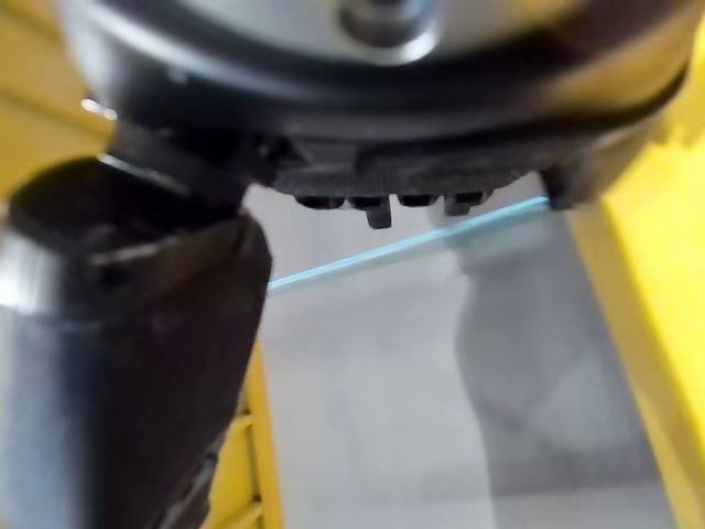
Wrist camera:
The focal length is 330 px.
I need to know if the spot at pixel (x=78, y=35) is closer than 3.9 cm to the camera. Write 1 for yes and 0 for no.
0
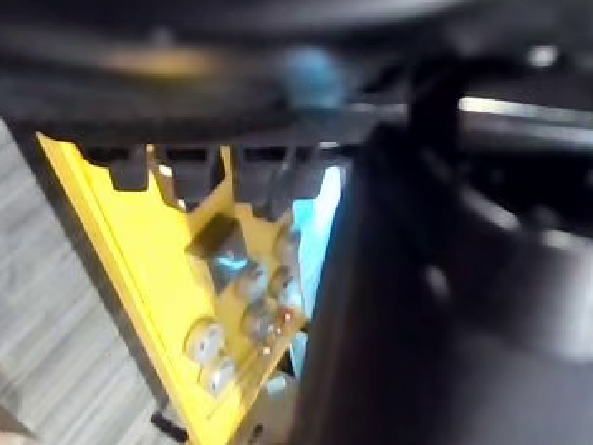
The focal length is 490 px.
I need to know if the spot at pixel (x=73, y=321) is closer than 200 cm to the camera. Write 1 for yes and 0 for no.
1
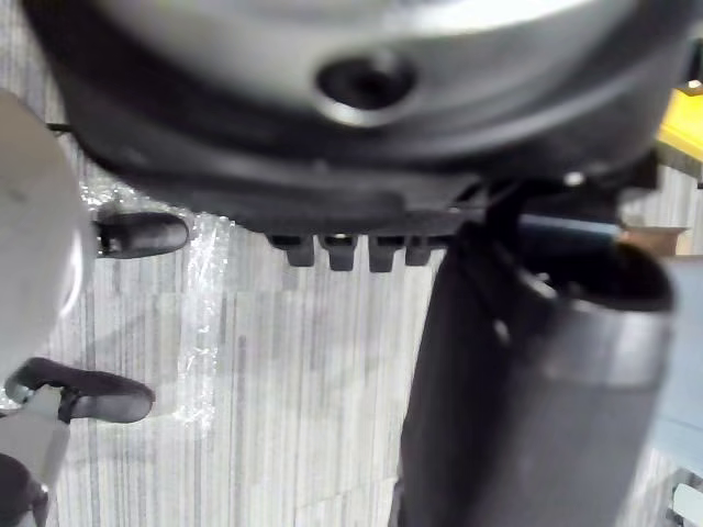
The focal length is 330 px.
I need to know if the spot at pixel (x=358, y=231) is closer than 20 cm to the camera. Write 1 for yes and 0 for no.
1
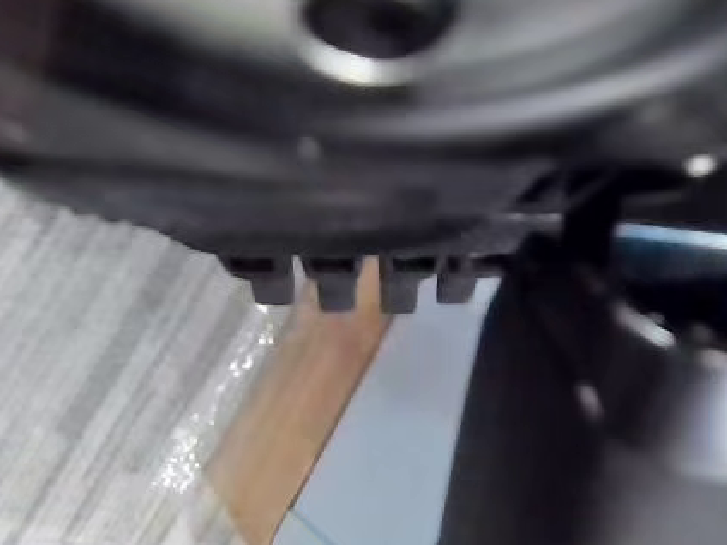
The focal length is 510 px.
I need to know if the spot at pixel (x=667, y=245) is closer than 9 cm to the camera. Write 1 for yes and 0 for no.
1
